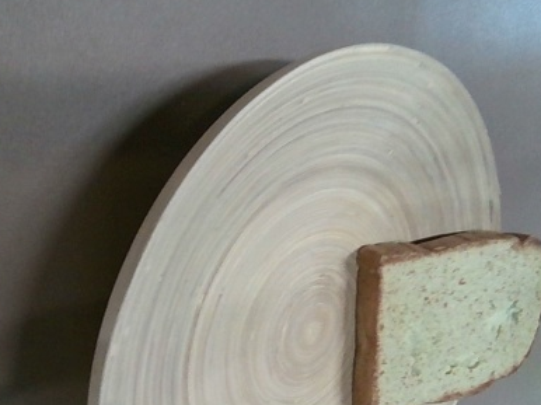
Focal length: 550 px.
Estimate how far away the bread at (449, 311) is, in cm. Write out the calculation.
True span ≈ 10.9 cm
Edges: (449, 234), (449, 400)
Span in the image = 400 - 234 = 166 px
Distance = focal length * true span / span in the image = 550 * 10.9 / 166 = 36.1 cm
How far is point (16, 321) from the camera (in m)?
0.21
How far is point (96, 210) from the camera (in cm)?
21.9
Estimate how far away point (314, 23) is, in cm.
26.6
